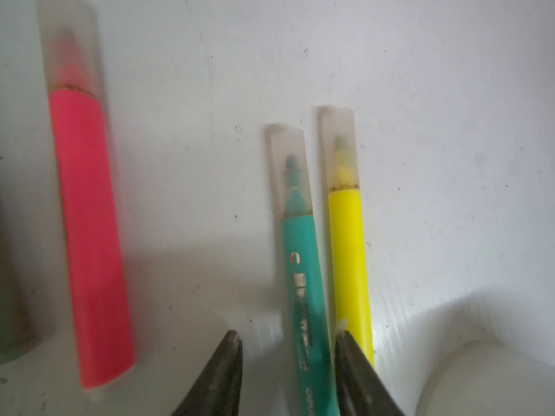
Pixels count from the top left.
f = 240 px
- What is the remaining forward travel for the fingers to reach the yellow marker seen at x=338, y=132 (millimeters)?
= 63
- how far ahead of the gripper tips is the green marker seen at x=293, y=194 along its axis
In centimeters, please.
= 3.8
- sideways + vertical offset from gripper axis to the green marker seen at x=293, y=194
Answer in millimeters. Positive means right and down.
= [3, -46]
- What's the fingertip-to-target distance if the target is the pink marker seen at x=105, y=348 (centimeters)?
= 6.3
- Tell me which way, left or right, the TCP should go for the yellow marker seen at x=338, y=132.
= right
